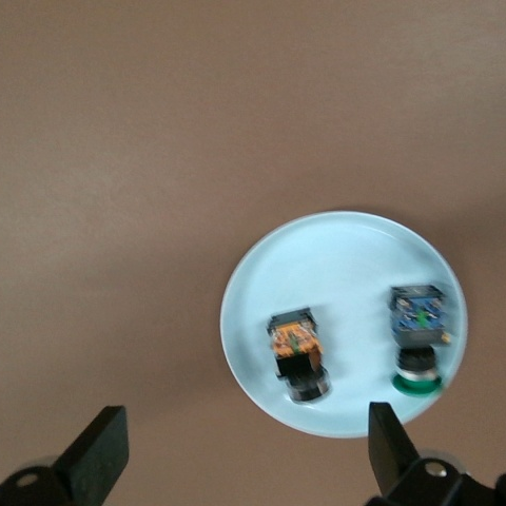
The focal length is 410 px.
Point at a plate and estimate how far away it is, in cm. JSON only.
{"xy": [334, 263], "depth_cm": 31.3}
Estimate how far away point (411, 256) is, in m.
0.304
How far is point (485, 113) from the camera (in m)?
0.282
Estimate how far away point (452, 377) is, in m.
0.330
